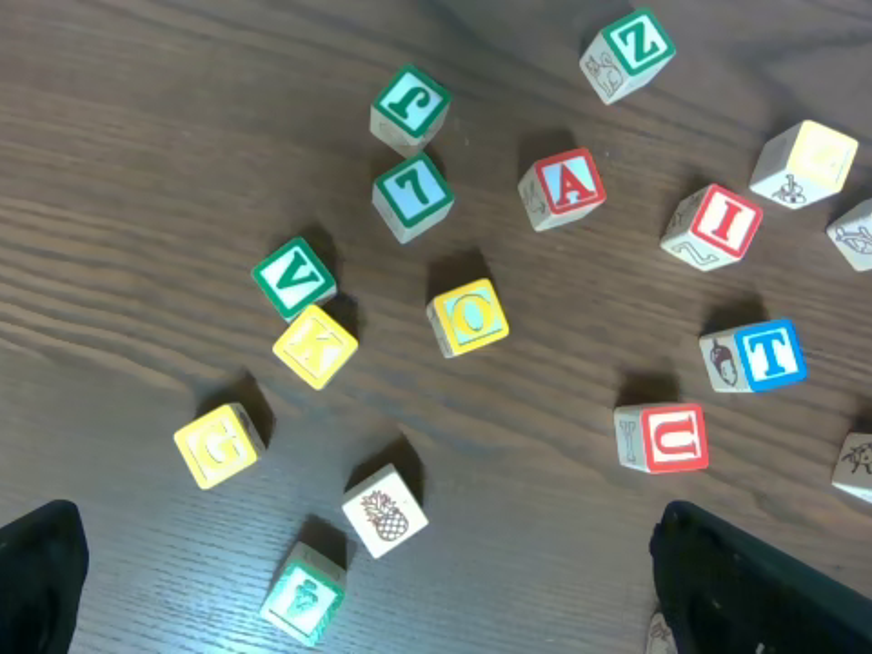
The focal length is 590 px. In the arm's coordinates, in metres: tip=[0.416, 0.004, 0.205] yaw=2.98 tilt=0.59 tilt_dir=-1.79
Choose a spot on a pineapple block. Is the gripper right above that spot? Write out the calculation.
Pineapple block: at (382, 509)
Going straight down, the gripper lands at: (345, 447)
Error right in the picture ≈ 0.017 m
Error up in the picture ≈ -0.027 m
Picture right, in the arm's axes = (cos(yaw), sin(yaw)) = (cos(2.98), sin(2.98)) = (-0.987, 0.161)
Picture up, in the arm's axes = (-sin(yaw), cos(yaw)) = (-0.161, -0.987)
Move = error right × picture right + error up × picture up = 0.017 × (-0.987, 0.161) + (-0.027) × (-0.161, -0.987) = (-0.012, 0.029) m
Goal = tip + move = (0.416, 0.004) + (-0.012, 0.029) = (0.404, 0.033) m
Length of the move = √((-0.012)² + 0.029²) = 0.031 m
Lined up (within 0.02 m)? 0.031 ≥ 0.02, so no
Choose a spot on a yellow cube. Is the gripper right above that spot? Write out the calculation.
Yellow cube: at (317, 346)
Going straight down, the gripper lands at: (345, 447)
Error right in the picture ≈ -0.015 m
Error up in the picture ≈ 0.048 m
Picture right, in the arm's axes = (cos(yaw), sin(yaw)) = (cos(2.98), sin(2.98)) = (-0.987, 0.161)
Picture up, in the arm's axes = (-sin(yaw), cos(yaw)) = (-0.161, -0.987)
Move = error right × picture right + error up × picture up = -0.015 × (-0.987, 0.161) + 0.048 × (-0.161, -0.987) = (0.007, -0.050) m
Goal = tip + move = (0.416, 0.004) + (0.007, -0.050) = (0.423, -0.046) m
Length of the move = √(0.007² + (-0.050)²) = 0.050 m
Lined up (within 0.02 m)? 0.050 ≥ 0.02, so no
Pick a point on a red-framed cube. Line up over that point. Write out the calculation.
Red-framed cube: at (564, 191)
Going straight down, the gripper lands at: (345, 447)
Error right in the picture ≈ 0.105 m
Error up in the picture ≈ 0.127 m
Picture right, in the arm's axes = (cos(yaw), sin(yaw)) = (cos(2.98), sin(2.98)) = (-0.987, 0.161)
Picture up, in the arm's axes = (-sin(yaw), cos(yaw)) = (-0.161, -0.987)
Move = error right × picture right + error up × picture up = 0.105 × (-0.987, 0.161) + 0.127 × (-0.161, -0.987) = (-0.124, -0.108) m
Goal = tip + move = (0.416, 0.004) + (-0.124, -0.108) = (0.292, -0.104) m
Length of the move = √((-0.124)² + (-0.108)²) = 0.164 m
Lined up to begin with (within 0.02 m)? 0.164 ≥ 0.02, so no
